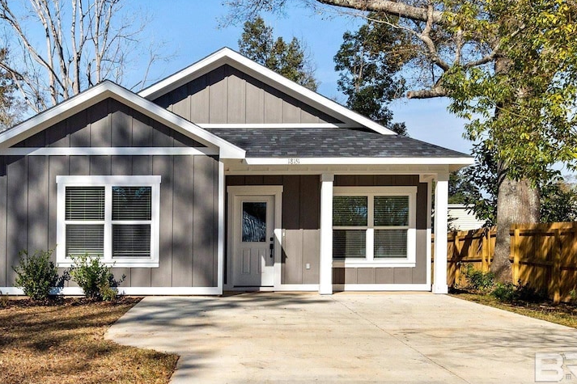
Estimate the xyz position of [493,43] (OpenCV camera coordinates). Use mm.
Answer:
(4568, -3333, 16005)

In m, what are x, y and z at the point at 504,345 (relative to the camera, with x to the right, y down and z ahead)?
(2.72, 1.94, 9.22)

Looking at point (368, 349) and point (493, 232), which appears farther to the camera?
point (493, 232)

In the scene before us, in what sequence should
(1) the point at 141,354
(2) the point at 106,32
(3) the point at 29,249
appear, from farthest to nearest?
(2) the point at 106,32
(3) the point at 29,249
(1) the point at 141,354

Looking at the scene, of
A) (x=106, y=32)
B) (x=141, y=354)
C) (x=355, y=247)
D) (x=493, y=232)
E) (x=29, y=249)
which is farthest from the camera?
(x=106, y=32)

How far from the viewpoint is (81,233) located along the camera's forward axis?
1348 centimetres

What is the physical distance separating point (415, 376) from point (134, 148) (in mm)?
7984

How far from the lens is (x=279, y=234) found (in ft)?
51.1

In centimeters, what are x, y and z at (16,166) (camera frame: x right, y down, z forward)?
(-521, -48, 1335)

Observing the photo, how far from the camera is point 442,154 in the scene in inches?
580

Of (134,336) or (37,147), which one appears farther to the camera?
(37,147)

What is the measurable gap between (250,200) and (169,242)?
8.60ft

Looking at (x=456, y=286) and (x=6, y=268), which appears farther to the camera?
(x=456, y=286)

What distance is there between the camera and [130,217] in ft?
44.5

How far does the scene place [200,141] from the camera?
44.7 feet

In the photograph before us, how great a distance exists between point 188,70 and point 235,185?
2997 mm

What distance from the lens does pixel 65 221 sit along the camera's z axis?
1342 cm

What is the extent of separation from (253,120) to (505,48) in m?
6.44

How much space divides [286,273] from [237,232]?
1.41 m

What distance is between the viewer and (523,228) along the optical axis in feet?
52.7

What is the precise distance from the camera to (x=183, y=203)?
13595 millimetres

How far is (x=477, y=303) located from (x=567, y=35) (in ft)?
19.2

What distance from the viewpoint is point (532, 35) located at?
11248 millimetres
